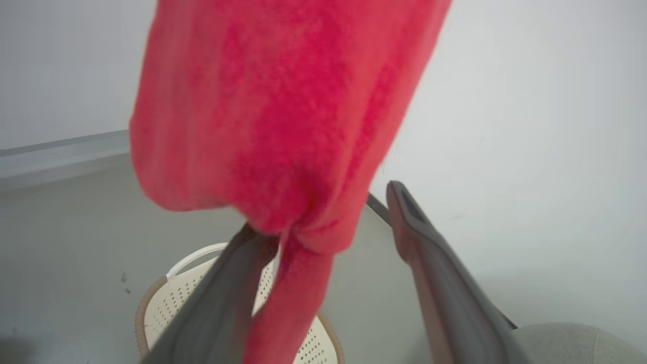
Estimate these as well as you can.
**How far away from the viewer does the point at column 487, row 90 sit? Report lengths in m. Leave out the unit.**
0.535

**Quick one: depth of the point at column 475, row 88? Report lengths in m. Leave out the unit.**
0.550

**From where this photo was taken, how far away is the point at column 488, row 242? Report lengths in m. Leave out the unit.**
0.616

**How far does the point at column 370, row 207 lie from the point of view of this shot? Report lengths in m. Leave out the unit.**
0.853

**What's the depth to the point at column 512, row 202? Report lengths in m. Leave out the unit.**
0.557

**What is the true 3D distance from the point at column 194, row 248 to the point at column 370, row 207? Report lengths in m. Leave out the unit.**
0.541

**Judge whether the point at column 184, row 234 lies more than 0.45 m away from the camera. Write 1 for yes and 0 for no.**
1

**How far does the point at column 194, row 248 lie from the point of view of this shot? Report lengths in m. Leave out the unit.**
0.586

